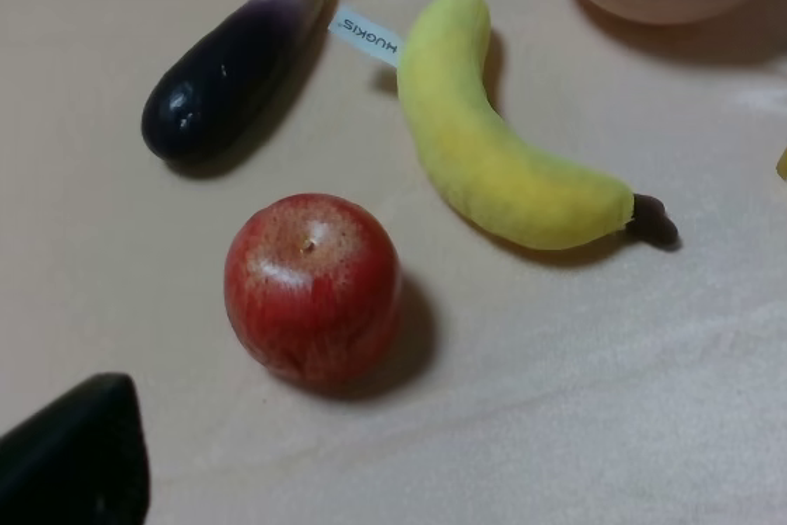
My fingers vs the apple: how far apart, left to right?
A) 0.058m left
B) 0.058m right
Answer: A) 0.058m left
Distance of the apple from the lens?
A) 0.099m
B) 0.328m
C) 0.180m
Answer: B) 0.328m
